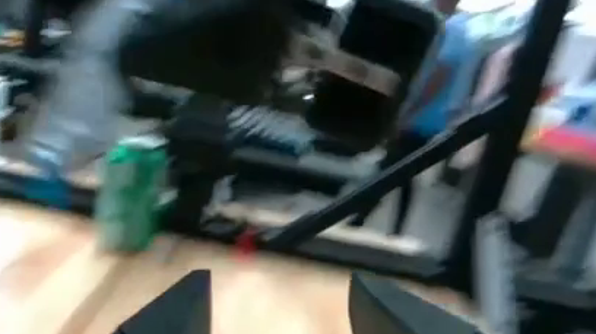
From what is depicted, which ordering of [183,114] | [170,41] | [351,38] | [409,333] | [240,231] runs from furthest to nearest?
[240,231] → [183,114] → [351,38] → [170,41] → [409,333]

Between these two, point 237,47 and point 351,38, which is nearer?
point 237,47

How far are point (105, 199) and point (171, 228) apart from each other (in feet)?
0.415

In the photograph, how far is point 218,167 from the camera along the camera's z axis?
0.578m

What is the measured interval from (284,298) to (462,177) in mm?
277

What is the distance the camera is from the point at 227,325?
0.410 m

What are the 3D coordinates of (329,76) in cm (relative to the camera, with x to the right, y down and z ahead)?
(1.3, -3.8, 20.8)

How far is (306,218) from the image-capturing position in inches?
23.67

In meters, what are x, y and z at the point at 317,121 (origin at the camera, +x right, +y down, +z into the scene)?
(0.008, -0.019, 0.210)

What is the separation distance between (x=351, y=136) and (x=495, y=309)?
0.417 m

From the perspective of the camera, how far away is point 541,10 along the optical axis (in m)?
0.559

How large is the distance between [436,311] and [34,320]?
36.1 cm

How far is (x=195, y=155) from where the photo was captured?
22.12 inches

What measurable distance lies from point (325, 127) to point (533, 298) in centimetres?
52.8

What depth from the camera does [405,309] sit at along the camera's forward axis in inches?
3.30

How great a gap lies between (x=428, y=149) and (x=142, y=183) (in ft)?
1.098

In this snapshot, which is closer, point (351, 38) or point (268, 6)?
point (268, 6)

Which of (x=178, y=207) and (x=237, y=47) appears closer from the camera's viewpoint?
(x=237, y=47)

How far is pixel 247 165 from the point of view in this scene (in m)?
0.814

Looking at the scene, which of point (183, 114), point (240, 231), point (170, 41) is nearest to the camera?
point (170, 41)

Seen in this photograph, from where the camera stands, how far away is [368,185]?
0.590 metres

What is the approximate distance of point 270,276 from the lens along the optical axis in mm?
540

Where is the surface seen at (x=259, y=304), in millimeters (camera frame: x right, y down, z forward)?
(-39, 138, 465)
